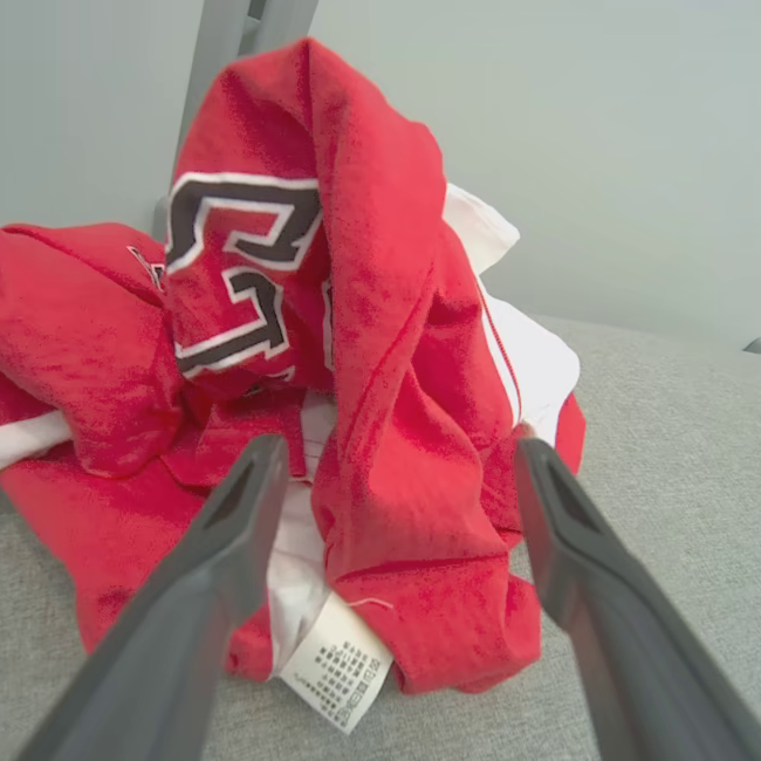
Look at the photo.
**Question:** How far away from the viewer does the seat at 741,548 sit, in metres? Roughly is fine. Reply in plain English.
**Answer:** The seat at 741,548 has a depth from the camera of 0.32 m.

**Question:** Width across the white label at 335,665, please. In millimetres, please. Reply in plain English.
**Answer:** Measured across, the white label at 335,665 comes to 25 mm.

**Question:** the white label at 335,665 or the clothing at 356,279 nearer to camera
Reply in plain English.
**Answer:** Of the two, the white label at 335,665 and the clothing at 356,279, the one nearest the camera is the clothing.

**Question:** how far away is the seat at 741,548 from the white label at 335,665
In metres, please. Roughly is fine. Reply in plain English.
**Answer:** A straight line from the white label at 335,665 to the seat at 741,548 would be 0.27 m long.

